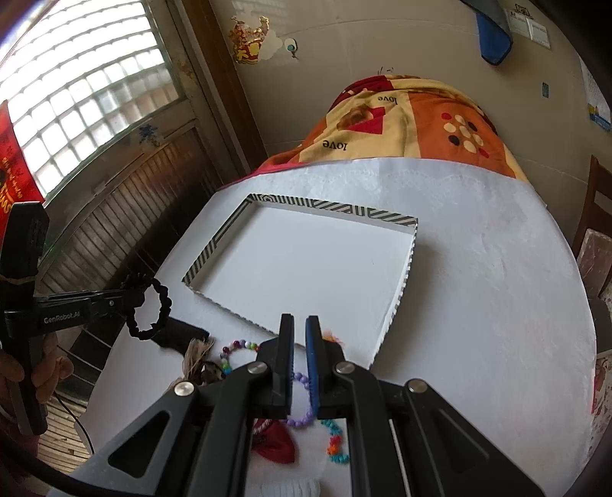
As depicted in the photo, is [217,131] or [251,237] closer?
[251,237]

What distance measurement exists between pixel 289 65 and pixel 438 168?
0.566 metres

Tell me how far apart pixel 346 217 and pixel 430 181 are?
176mm

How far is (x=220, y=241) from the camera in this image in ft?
1.427

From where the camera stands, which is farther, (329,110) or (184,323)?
(329,110)

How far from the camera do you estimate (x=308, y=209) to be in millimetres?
421

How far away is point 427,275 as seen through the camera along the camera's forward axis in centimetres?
30.1

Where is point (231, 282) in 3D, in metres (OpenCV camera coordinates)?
(-0.107, 0.036, 0.386)

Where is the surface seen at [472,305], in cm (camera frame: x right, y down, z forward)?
(24.3, 6.1, 25.0)

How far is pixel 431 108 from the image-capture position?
0.429m

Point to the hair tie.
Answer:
(151, 306)

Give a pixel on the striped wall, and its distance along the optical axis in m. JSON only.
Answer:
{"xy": [214, 245], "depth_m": 0.424}

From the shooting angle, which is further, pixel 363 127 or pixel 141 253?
pixel 141 253

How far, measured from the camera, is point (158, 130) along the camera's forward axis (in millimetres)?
478

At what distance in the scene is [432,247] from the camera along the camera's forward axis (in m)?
0.327

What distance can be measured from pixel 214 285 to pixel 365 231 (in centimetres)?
27.5

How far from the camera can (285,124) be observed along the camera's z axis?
74.3cm

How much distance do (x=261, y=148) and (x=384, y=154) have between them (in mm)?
583

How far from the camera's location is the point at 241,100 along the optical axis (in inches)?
26.81
